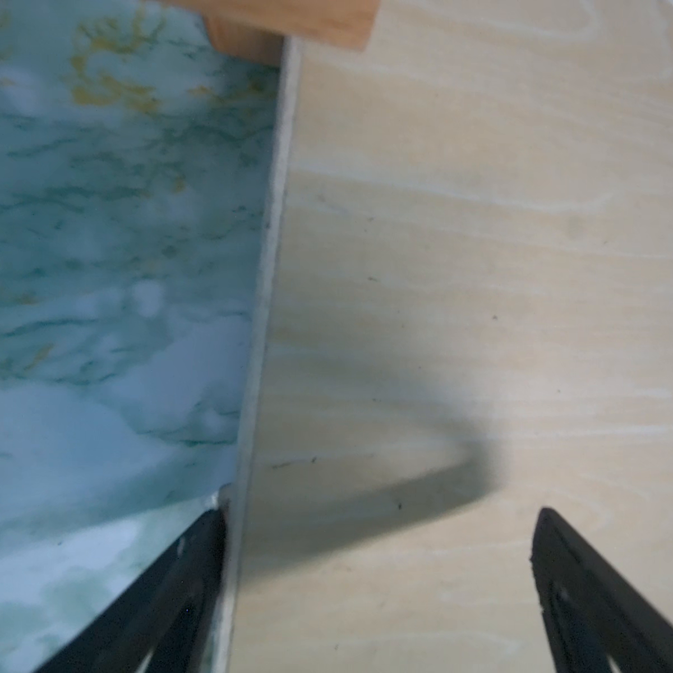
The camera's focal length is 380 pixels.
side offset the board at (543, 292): Right: 1.9 in
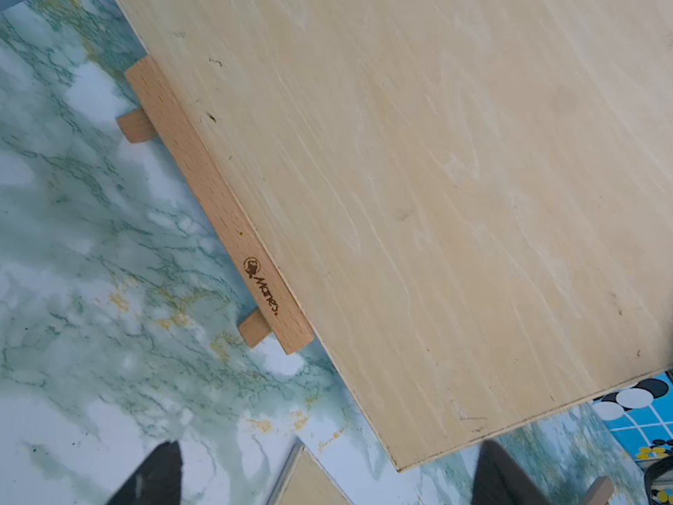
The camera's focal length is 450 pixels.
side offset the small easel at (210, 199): Left: 2.8 in
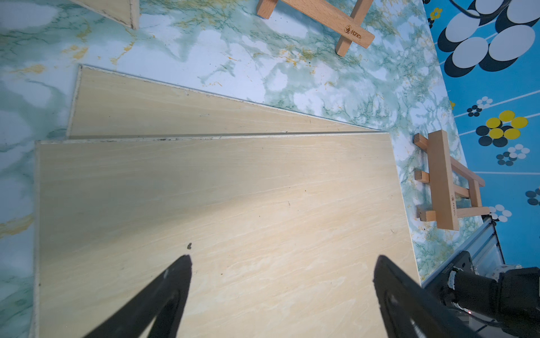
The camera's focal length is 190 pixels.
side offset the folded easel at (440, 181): Right: 13.1 in
